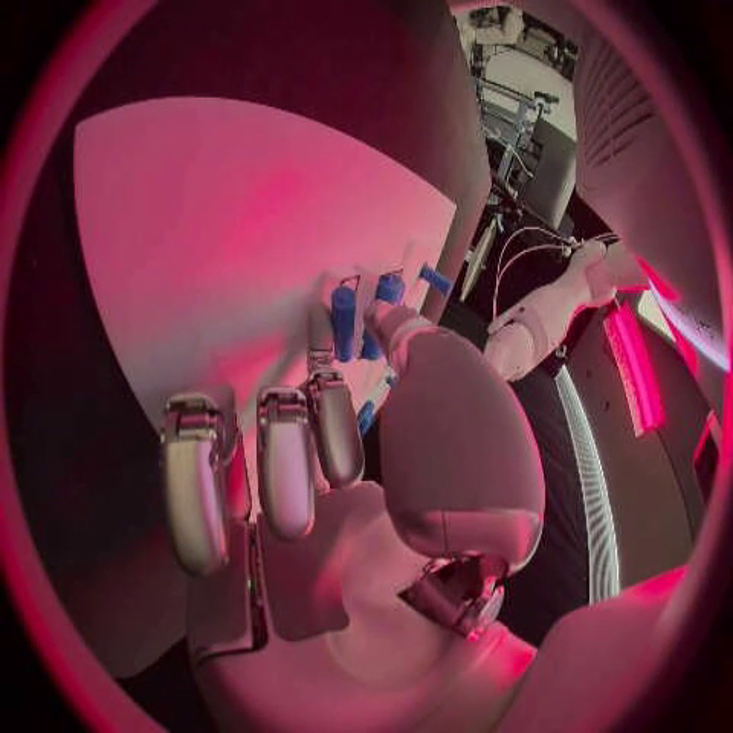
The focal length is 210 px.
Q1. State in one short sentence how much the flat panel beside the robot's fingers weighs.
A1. I can't tell the panel's weight from a photo.

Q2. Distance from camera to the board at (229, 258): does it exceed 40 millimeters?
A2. yes

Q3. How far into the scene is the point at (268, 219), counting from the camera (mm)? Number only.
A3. 76

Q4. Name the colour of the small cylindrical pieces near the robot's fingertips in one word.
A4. Blue

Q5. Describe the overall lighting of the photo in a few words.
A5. Dim, with a strong pink tint

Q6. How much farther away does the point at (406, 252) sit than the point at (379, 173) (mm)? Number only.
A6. 87

